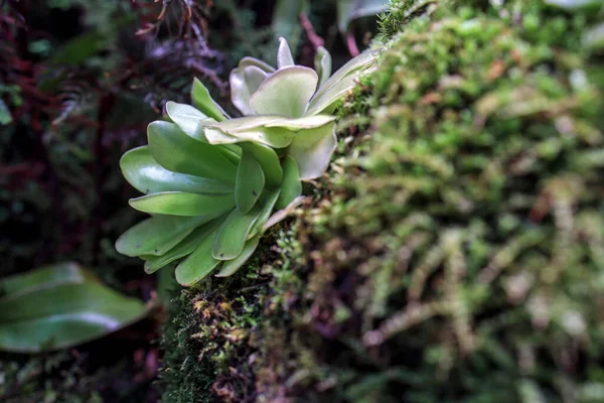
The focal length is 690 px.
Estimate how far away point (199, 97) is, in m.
0.29
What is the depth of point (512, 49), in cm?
20.9
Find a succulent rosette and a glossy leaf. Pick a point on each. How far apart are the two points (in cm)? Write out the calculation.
Succulent rosette: pixel (233, 162), depth ≈ 28.7 cm
Glossy leaf: pixel (162, 176), depth ≈ 29.7 cm
Offset in the image plane ≈ 3.2 cm
Depth offset = 29.7 - 28.7 = 1.0 cm
Straight-line distance = √(offset in the image plane² + depth offset²) = √(3.2² + 1.0²) = 3.4 cm
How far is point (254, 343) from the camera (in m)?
0.24
